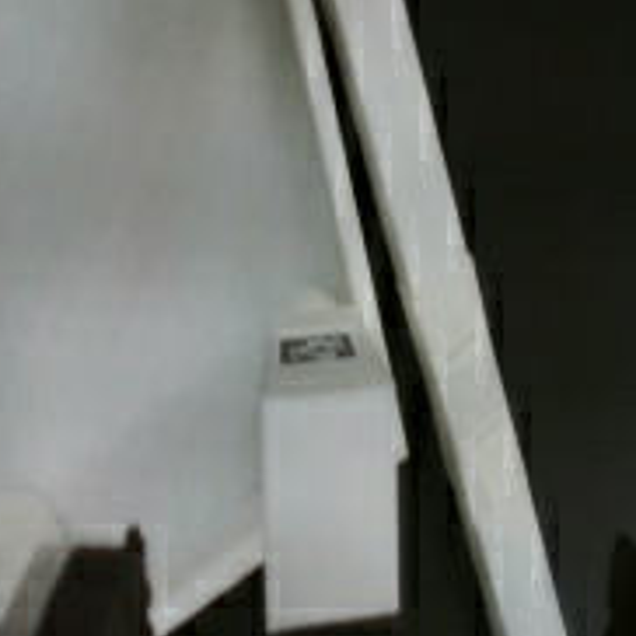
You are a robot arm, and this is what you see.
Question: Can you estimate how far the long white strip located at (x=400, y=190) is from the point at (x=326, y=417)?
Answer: Around 7.5 centimeters.

